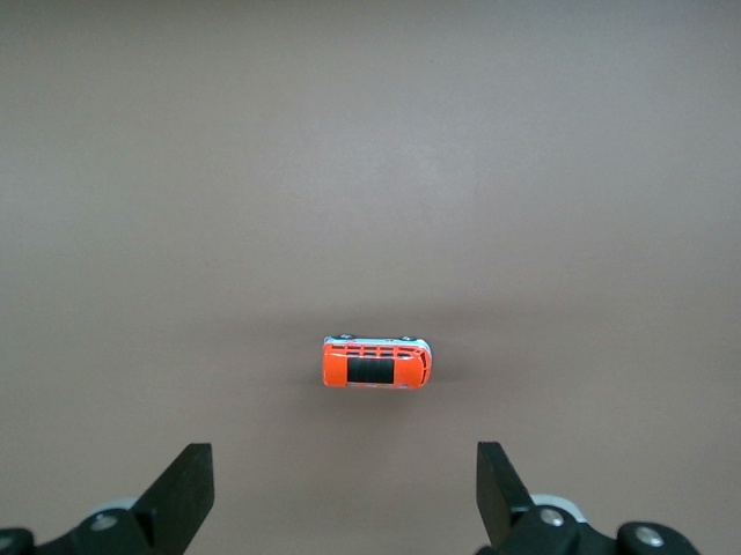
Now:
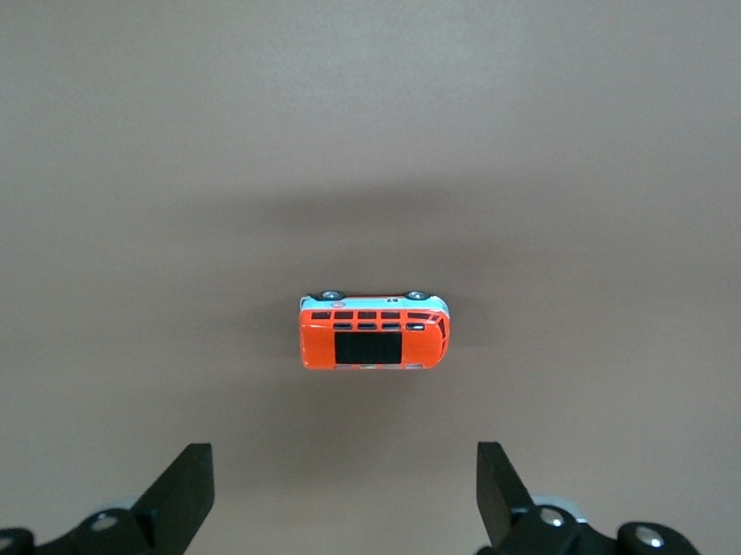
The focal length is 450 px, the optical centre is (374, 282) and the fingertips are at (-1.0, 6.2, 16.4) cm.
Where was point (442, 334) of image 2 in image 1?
[424, 364]
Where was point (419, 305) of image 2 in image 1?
[408, 344]
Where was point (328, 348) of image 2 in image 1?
[342, 370]
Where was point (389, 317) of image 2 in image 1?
[386, 349]
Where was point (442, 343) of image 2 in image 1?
[424, 371]
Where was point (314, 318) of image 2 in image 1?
[333, 348]
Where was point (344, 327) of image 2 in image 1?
[354, 354]
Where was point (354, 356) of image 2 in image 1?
[360, 377]
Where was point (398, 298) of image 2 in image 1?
[394, 340]
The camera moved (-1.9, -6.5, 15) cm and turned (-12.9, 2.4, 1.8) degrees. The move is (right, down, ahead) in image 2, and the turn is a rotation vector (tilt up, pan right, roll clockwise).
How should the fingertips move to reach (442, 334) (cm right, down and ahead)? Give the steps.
Same point in image 1: (424, 364)
Lens distortion: small
With the camera's turn undone = (424, 364) rotated by (12.9, -2.4, -1.8) degrees = (405, 260)
Disparity in y = 260 - 334 = -74 px
Pixels from centre = 260 - 282 = -22 px
Depth = (focal length · move down - pixels from centre · move ahead) / disparity = (450 · (-6.5) - (-22) · 15) / (-74) = (-2925 - (-330)) / (-74) = -2595 / (-74) = 35.1 cm
Right of the camera = (x - centre x) · depth / focal length = (442 - 374) · 35.1 / 450 = 5.3 cm
Down from the camera = (y - centre y) · depth / focal length = (334 - 282) · 35.1 / 450 = 4.1 cm
Offset = (right, down, depth) - fingertips = (5.3, 4.1, 35.1) - (-1.0, 6.2, 16.4) = (6.3, -2.1, 18.7) cm
Between the fingers? no
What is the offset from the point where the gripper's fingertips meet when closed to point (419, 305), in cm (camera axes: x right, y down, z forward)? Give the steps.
Same point in image 1: (408, 344)
Lens distortion: small
With the camera's turn undone = (408, 344) rotated by (12.9, -2.4, -1.8) degrees = (389, 241)
Disparity in y = 241 - 305 = -64 px
Pixels from centre = 241 - 282 = -41 px
Depth = (focal length · move down - pixels from centre · move ahead) / disparity = (450 · (-6.5) - (-41) · 15) / (-64) = (-2925 - (-615)) / (-64) = -2310 / (-64) = 36.1 cm
Right of the camera = (x - centre x) · depth / focal length = (419 - 374) · 36.1 / 450 = 3.6 cm
Down from the camera = (y - centre y) · depth / focal length = (305 - 282) · 36.1 / 450 = 1.8 cm
Offset = (right, down, depth) - fingertips = (3.6, 1.8, 36.1) - (-1.0, 6.2, 16.4) = (4.6, -4.4, 19.7) cm
Between the fingers? no
